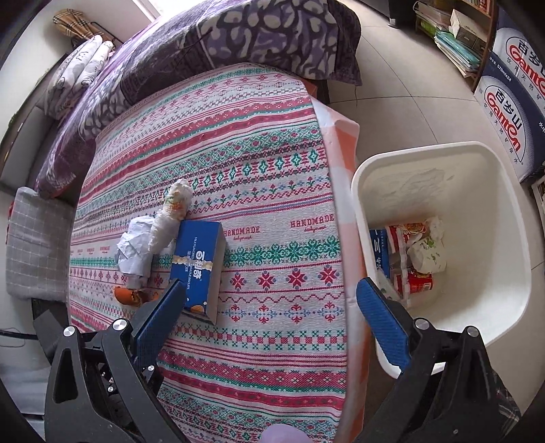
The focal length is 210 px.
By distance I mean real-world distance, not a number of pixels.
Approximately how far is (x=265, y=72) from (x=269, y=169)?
21.4cm

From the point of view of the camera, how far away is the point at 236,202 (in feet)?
0.713

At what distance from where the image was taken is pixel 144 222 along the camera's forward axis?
0.227m

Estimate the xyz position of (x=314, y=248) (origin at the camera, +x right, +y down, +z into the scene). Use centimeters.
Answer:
(3.7, 2.3, 18.2)

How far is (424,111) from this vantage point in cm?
43.5

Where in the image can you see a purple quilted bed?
[237, 34]

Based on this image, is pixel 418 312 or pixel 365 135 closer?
pixel 418 312

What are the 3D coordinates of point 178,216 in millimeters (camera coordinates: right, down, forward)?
(-102, -7, 213)

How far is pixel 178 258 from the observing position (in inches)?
8.04

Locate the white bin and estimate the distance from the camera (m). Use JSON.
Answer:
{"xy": [409, 153], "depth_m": 0.174}

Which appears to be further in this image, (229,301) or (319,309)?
(229,301)

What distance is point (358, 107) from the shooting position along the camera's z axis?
502 mm

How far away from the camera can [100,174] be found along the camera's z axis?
35.0 centimetres

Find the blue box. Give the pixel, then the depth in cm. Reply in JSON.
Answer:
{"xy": [198, 261], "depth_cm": 19.6}

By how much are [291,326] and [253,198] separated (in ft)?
0.424

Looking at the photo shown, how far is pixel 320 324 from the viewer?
16.4cm

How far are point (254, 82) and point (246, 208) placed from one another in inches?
8.78

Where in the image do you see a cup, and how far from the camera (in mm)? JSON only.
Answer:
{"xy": [426, 258], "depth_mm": 304}

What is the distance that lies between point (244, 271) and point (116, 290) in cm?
20.9

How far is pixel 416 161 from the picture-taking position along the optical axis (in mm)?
180

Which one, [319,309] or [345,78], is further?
[345,78]
